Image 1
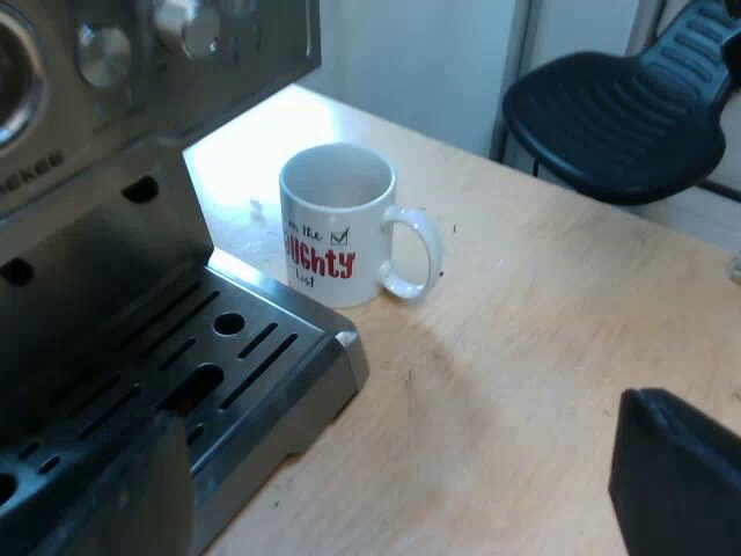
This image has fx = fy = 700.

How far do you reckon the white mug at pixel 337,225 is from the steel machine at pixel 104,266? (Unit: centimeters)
14.4 cm

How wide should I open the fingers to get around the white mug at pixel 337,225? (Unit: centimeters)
10.0 cm

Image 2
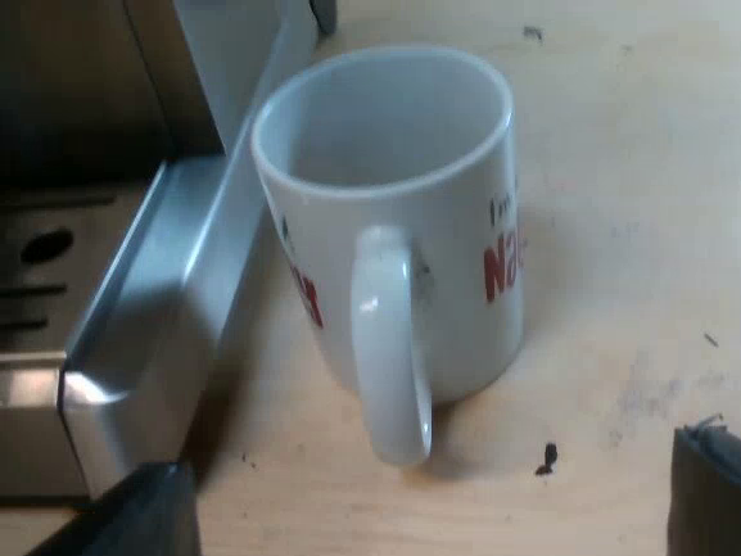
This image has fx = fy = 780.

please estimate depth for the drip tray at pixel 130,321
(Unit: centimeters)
25.3 cm

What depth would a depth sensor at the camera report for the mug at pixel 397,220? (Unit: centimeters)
22.2 cm

